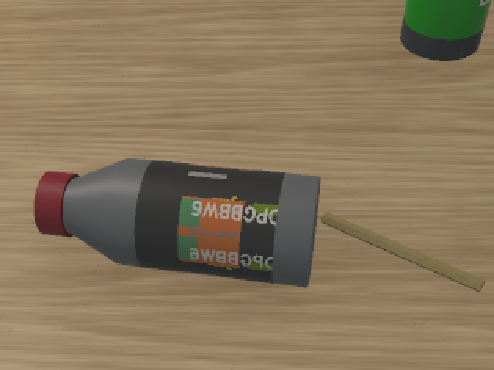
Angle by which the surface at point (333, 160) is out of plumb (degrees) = 90°
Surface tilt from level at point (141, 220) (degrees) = 50°
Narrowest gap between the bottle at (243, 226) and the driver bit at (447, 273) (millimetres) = 11 millimeters
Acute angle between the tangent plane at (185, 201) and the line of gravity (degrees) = 64°
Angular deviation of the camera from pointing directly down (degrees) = 47°
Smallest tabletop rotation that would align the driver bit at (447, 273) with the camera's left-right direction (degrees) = 33°
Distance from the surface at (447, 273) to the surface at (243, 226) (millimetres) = 99 millimeters
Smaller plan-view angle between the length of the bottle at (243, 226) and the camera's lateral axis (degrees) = 10°
